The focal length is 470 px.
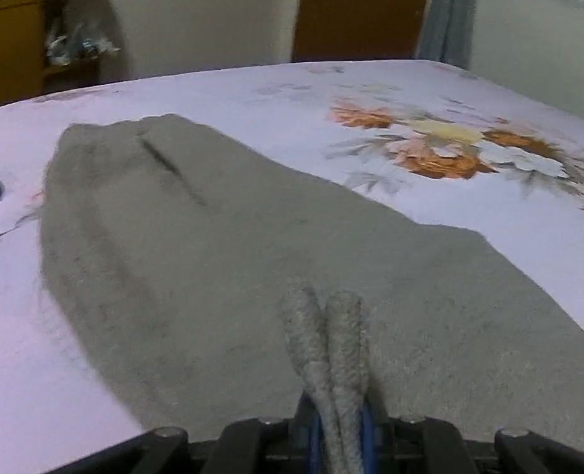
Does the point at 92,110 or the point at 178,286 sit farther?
the point at 92,110

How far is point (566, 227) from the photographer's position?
0.397 meters

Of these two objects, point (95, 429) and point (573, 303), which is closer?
point (95, 429)

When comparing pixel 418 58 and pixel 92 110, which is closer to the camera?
pixel 92 110

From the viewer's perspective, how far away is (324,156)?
48.8 centimetres

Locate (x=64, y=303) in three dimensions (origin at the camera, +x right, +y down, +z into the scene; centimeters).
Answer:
(-12.9, 3.4, 24.0)

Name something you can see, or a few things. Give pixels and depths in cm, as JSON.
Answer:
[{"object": "grey pants", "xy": [240, 265], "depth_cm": 27.1}]

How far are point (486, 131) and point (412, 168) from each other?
0.274 metres

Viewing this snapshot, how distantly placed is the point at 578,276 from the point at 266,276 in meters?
0.252

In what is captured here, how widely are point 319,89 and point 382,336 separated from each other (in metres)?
0.597

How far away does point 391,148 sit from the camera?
53.2 centimetres

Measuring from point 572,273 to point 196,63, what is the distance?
2398 millimetres

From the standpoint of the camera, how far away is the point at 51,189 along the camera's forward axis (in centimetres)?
32.8

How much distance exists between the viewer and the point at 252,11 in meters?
2.454

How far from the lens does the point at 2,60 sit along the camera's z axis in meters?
1.300

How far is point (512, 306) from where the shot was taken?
0.248 m

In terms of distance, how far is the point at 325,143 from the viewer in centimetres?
52.9

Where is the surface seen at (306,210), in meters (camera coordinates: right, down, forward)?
(0.010, -0.019, 0.337)
